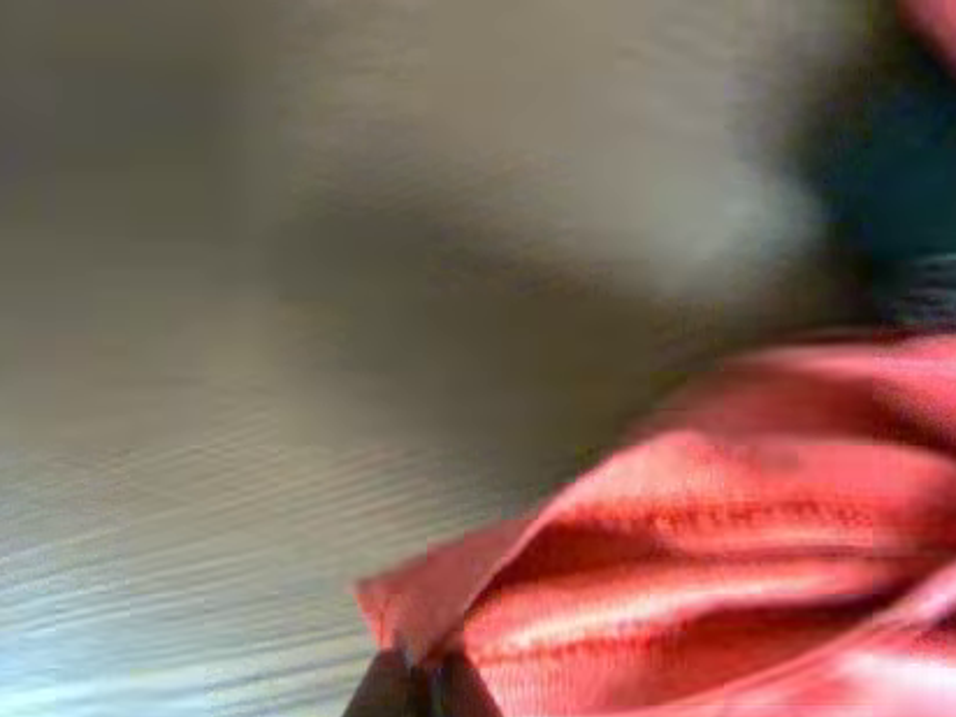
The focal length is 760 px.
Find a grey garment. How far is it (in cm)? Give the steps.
Location: (950, 291)
Edge pixels: (954, 254), (954, 328)
Span in pixels = 328 - 254 = 74 px
True span ≈ 1.3 cm
Distance = focal length · true span / span in pixels = 760 · 1.3 / 74 = 13.4 cm
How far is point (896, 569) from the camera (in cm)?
14.4
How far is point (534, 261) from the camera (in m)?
0.143
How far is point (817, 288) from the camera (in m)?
0.136
